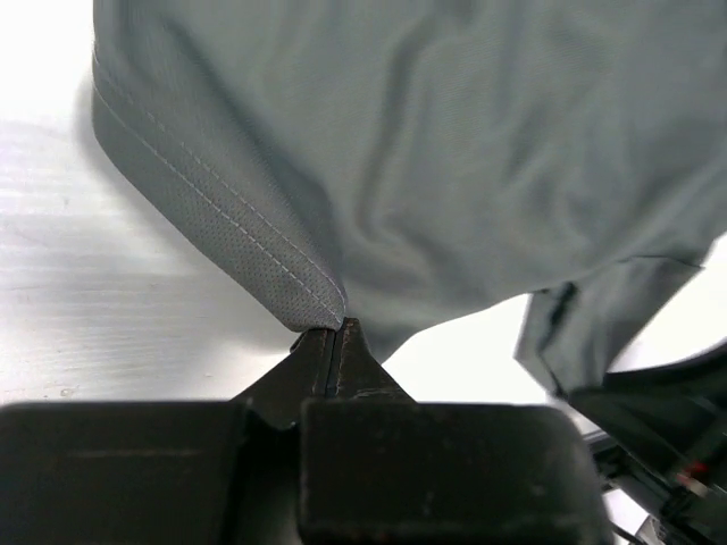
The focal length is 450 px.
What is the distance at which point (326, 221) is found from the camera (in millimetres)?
188

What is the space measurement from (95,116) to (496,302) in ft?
0.698

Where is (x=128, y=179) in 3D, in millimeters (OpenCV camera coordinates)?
(-72, -31, 140)

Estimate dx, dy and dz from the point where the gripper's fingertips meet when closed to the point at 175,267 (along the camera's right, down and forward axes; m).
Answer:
(-0.063, -0.020, 0.021)

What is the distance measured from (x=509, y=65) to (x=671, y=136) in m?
0.149

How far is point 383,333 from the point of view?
0.235 meters

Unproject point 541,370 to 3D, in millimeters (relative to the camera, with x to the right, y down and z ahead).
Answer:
(138, 69, 328)

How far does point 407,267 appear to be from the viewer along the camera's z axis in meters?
0.219

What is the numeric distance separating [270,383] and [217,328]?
0.110 meters

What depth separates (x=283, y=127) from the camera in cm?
16.4

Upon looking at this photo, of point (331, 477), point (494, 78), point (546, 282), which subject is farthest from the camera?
point (546, 282)

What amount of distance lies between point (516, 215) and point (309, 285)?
14.2 centimetres

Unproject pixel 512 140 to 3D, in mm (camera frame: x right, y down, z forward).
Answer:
(76, -66, 214)

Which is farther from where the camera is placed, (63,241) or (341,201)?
(341,201)

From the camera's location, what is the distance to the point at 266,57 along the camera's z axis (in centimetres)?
15.0

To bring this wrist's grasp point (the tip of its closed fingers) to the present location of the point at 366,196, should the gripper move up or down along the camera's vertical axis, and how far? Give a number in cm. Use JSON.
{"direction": "up", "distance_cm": 5.1}

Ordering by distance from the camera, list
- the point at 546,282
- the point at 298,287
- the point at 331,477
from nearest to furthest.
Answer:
the point at 331,477 < the point at 298,287 < the point at 546,282

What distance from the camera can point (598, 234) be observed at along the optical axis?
26.9 cm

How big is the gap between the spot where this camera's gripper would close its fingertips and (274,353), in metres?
0.073

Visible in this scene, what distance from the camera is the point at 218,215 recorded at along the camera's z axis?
137mm

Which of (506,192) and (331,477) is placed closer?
(331,477)

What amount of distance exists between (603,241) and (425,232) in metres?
0.133

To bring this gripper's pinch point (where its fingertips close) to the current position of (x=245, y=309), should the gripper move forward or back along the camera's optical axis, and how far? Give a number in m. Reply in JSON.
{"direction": "forward", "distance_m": 0.044}

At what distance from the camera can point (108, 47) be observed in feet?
0.410

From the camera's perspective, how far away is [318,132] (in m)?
0.171

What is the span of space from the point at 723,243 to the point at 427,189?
352 mm

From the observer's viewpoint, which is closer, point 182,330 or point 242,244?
point 242,244
